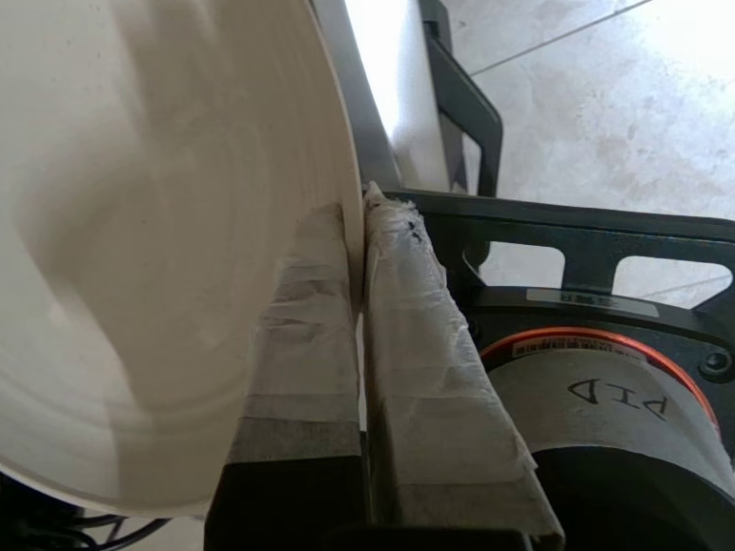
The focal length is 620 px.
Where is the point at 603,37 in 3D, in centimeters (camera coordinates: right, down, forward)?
(27.2, -27.7, 72.7)

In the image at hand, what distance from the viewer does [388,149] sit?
1.896ft

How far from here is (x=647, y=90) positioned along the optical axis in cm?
74.0

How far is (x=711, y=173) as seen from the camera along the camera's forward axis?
30.04 inches

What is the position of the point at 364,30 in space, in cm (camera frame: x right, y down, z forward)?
(-0.4, -21.9, 53.8)

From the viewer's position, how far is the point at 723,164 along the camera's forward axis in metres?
0.756

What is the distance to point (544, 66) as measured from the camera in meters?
0.752

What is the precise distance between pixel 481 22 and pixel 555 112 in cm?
14.3

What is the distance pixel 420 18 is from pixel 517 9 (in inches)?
9.33

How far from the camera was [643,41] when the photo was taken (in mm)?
720

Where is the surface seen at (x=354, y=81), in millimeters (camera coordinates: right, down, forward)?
(-13, -176, 549)

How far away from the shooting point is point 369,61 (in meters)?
0.547

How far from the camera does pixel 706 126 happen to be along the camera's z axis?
0.742m

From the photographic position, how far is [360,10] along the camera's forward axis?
1.747ft

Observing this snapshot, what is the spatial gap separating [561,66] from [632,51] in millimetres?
76
